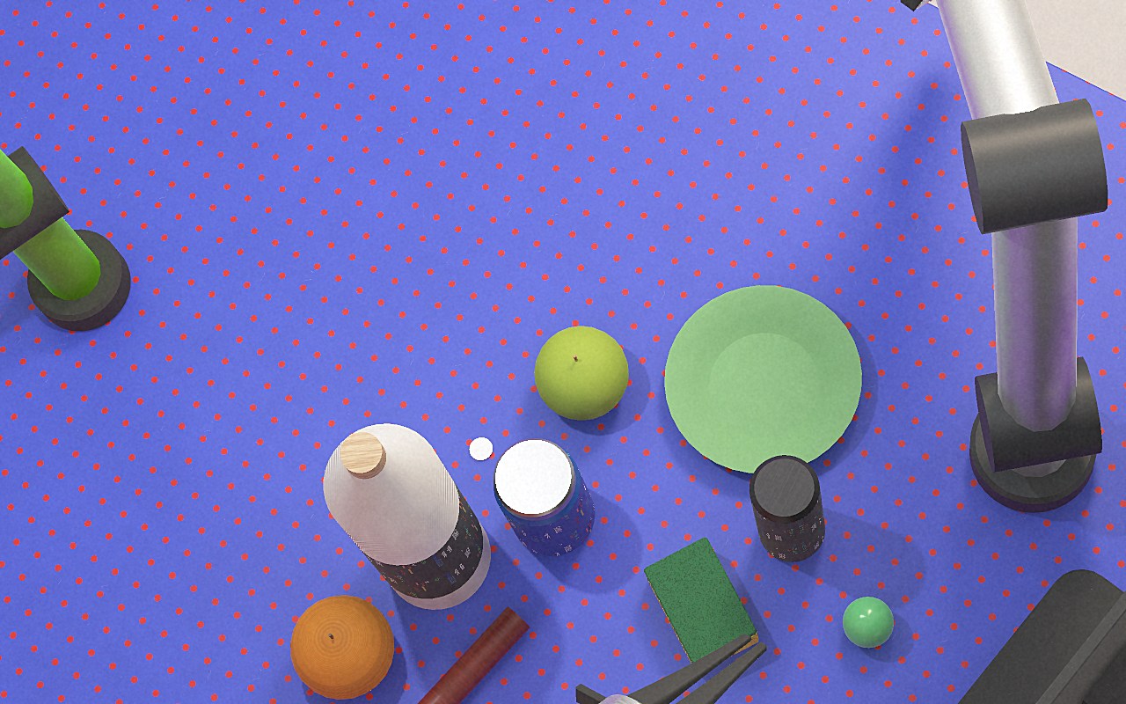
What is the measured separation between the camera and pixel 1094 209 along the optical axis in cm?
171.9

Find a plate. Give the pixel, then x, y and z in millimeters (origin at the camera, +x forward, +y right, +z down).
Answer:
(763, 377), at (2152, 163, 21)

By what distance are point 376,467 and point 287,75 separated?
559mm

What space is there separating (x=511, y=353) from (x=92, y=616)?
0.405m

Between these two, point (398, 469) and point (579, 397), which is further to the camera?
point (579, 397)

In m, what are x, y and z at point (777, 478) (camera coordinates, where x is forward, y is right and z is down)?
(1.991, 0.161, 0.095)

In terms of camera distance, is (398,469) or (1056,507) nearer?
(398,469)

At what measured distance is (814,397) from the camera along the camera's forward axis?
2142mm

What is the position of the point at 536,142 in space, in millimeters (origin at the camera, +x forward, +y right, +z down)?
(2247, -23, -178)

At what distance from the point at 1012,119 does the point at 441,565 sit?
0.581 metres

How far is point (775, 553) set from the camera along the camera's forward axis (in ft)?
6.857

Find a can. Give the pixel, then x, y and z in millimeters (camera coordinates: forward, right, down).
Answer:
(787,508), at (1983, 168, 117)

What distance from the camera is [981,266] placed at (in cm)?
216.2

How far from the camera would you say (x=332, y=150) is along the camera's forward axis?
2.268 metres

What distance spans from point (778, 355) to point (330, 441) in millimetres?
377

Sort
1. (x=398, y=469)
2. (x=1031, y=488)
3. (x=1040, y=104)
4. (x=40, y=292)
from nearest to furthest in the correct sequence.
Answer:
(x=1040, y=104), (x=398, y=469), (x=1031, y=488), (x=40, y=292)

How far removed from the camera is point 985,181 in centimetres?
170.1

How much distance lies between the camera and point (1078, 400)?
6.454ft

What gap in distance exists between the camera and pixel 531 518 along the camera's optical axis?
2.024 metres
